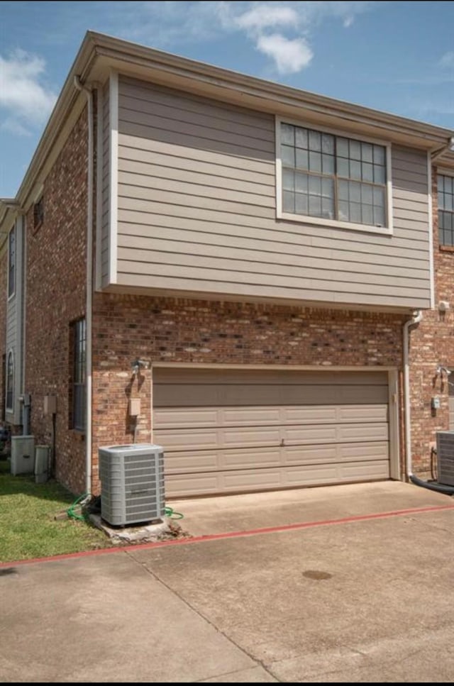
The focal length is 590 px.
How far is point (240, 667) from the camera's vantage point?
158 inches

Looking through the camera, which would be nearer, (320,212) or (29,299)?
(320,212)

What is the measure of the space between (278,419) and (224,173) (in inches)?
164

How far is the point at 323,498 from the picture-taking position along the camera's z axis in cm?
967

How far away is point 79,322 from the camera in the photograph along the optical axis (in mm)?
10008

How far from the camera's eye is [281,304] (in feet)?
32.7

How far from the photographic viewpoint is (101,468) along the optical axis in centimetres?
779

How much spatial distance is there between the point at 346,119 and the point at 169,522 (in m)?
6.96

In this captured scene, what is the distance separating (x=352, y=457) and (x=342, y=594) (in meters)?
5.42

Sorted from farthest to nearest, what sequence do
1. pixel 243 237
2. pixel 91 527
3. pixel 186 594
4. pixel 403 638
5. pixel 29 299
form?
pixel 29 299 > pixel 243 237 > pixel 91 527 > pixel 186 594 > pixel 403 638

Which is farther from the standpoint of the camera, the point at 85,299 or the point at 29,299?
the point at 29,299

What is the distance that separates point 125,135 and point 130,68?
0.92 m

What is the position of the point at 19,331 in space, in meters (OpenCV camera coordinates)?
(-5.38, -0.29, 15.42)

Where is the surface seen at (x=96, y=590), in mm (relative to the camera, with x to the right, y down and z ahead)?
(-1213, 2307, 5543)

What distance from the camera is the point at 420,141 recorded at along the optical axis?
10656 millimetres

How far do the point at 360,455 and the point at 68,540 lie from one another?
5766 millimetres

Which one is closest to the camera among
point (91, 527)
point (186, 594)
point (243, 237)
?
point (186, 594)

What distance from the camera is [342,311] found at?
10.6 m

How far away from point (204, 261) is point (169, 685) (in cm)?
606

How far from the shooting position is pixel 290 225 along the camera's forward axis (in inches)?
377

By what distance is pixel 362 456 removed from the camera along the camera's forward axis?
10883 mm

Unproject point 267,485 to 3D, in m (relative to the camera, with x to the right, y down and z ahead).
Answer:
(0.68, 2.41, 10.05)

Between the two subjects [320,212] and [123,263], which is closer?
[123,263]
